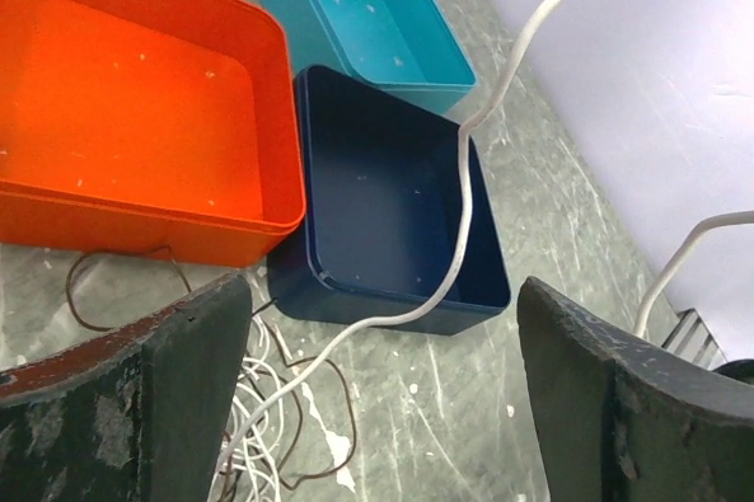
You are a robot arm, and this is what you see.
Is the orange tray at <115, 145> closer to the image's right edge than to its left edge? no
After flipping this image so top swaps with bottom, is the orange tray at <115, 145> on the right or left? left
